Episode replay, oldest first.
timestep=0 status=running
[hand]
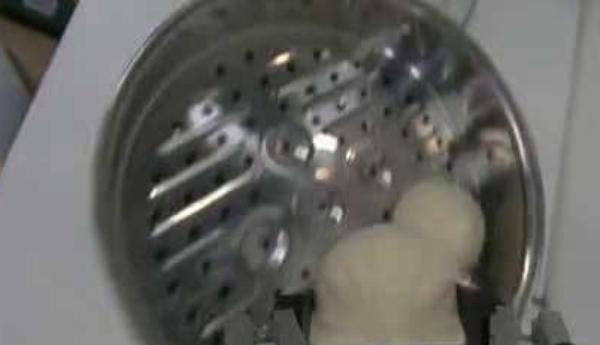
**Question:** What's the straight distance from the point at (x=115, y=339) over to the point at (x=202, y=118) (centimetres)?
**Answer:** 23.1 cm

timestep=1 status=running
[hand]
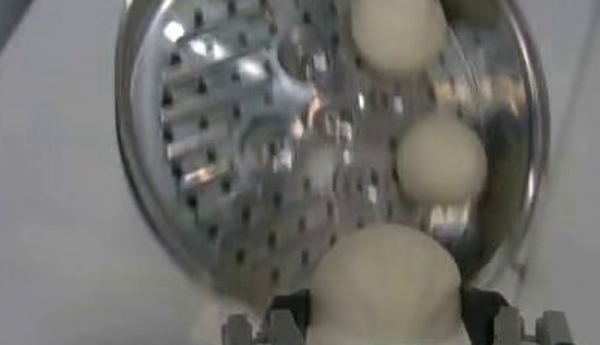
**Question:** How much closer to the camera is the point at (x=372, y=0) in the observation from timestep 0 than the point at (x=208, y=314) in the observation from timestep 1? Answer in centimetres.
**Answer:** 12.3 cm

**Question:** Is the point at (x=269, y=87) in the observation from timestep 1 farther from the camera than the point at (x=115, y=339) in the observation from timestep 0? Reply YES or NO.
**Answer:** NO

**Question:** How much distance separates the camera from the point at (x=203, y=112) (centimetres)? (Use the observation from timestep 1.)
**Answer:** 34.9 cm

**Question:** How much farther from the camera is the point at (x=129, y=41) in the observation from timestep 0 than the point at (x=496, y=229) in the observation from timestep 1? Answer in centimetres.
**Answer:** 17.5 cm

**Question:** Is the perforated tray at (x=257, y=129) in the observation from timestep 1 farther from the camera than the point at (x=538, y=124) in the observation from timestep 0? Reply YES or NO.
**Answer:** NO

